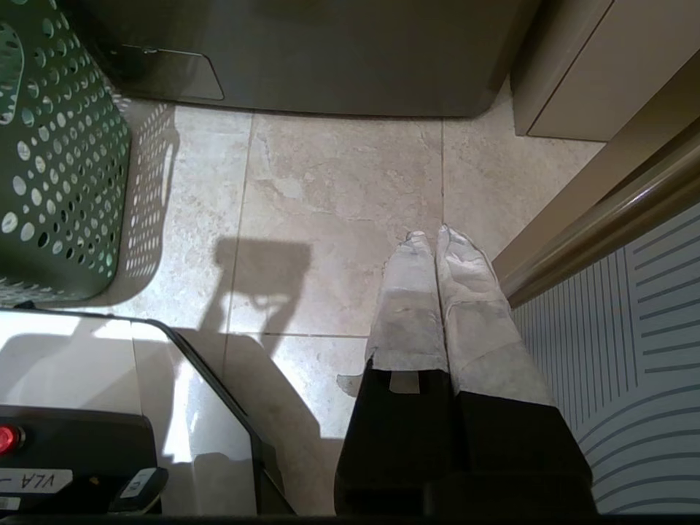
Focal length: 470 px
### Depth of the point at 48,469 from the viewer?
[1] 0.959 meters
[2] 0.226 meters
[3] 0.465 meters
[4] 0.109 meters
3

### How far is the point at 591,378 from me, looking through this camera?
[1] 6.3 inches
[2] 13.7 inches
2

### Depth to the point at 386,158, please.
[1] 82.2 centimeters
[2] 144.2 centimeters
1

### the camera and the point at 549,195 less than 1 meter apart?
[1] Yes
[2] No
1

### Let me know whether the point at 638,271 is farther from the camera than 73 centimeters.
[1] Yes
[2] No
2

